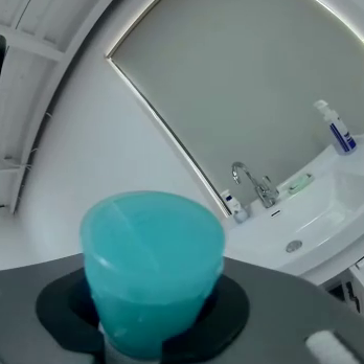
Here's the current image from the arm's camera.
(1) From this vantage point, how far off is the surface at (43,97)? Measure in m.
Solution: 1.084
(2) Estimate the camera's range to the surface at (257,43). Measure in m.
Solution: 0.741
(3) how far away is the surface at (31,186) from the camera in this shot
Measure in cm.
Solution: 175.1
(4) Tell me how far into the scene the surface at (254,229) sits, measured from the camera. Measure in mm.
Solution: 617
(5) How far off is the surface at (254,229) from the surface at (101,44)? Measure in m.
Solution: 1.722
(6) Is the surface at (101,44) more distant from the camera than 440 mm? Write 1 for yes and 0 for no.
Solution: 1
